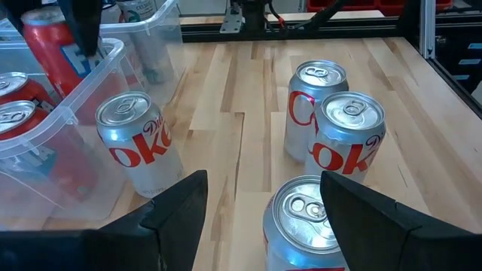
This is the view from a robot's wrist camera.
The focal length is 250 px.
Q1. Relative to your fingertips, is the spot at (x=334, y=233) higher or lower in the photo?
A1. lower

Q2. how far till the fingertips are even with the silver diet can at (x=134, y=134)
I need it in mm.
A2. 120 mm

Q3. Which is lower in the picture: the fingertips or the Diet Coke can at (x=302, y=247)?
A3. the Diet Coke can at (x=302, y=247)

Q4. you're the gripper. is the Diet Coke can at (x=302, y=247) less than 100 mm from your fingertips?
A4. yes

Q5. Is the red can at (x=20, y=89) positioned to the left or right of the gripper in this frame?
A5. left

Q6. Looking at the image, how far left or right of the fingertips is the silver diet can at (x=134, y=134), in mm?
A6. 113 mm left

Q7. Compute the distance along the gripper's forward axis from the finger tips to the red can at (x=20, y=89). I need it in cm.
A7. 19 cm

